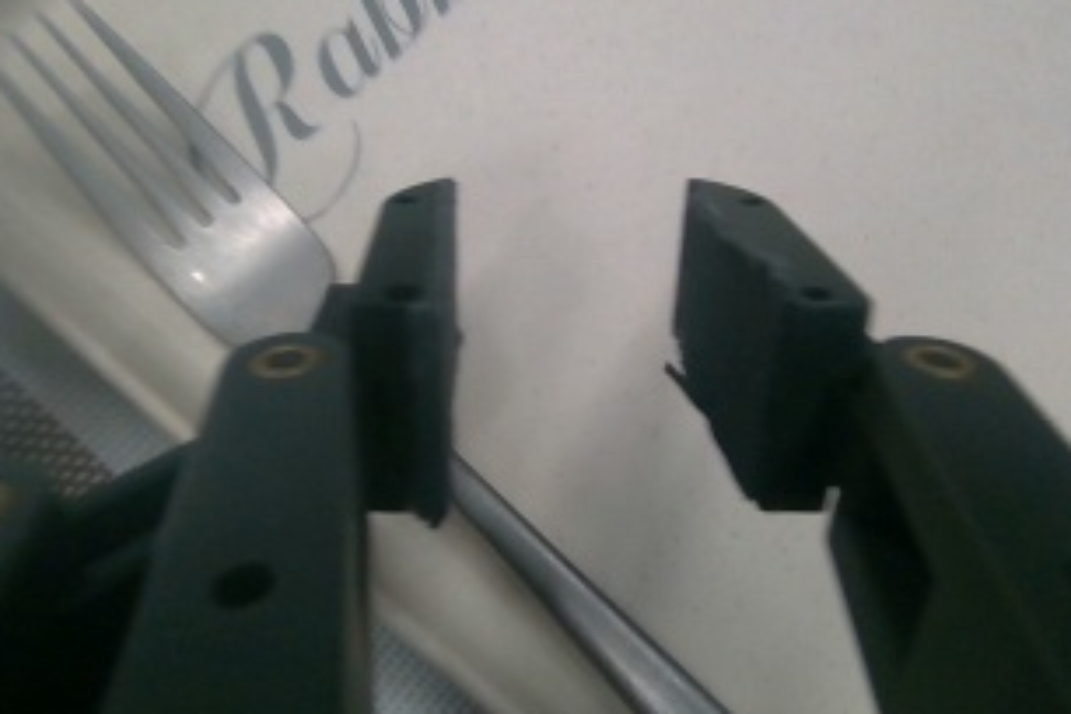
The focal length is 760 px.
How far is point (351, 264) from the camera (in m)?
0.131
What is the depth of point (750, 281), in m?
0.087
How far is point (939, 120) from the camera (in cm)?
15.5
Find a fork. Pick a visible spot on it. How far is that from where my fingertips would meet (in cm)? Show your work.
Where the fingertips would meet: at (555, 286), depth ≈ 10.8 cm
Fork: at (229, 250), depth ≈ 12.8 cm
Ahead = object depth - fingertip depth = 12.8 - 10.8 = 2.0 cm
Right of the fingertips ≈ -5.4 cm
Down from the fingertips ≈ -0.7 cm
Total distance = √(ahead² + right² + down²) = √(2.0² + (-5.4)² + (-0.7)²) = 5.8 cm
